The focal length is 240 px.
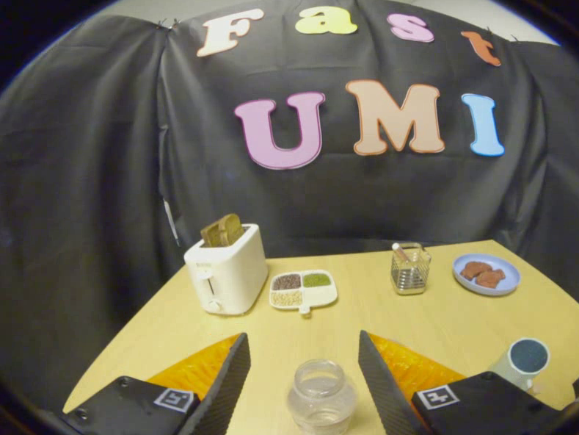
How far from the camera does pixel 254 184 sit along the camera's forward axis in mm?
798

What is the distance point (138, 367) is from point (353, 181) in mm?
813

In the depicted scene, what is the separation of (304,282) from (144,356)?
41.2 centimetres

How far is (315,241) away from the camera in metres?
0.835

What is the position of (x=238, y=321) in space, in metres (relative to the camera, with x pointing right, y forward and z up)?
(-0.107, 0.436, -0.236)

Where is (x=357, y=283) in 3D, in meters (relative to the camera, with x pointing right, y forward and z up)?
(0.160, 0.536, -0.178)

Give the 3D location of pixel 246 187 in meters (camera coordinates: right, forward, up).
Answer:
(-0.147, 0.803, 0.117)

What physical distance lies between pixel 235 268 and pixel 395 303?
0.338 meters

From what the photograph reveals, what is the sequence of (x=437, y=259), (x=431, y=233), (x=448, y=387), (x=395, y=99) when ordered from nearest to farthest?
1. (x=448, y=387)
2. (x=437, y=259)
3. (x=395, y=99)
4. (x=431, y=233)

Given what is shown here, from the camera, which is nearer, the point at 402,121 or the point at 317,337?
the point at 317,337

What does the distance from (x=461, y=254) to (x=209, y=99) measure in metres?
1.033

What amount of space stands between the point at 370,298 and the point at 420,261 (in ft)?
0.473

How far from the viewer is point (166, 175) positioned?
0.778 meters

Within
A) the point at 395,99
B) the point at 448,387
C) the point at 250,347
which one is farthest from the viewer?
the point at 395,99

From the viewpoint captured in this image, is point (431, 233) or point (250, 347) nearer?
point (250, 347)

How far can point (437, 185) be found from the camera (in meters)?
0.722

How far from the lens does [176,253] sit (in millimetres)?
805

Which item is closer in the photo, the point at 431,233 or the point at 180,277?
the point at 180,277

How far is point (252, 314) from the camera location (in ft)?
1.508

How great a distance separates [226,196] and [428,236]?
2.434ft

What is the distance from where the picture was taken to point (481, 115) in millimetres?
626

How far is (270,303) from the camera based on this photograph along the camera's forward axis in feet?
1.609

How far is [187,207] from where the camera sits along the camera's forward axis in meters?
0.814
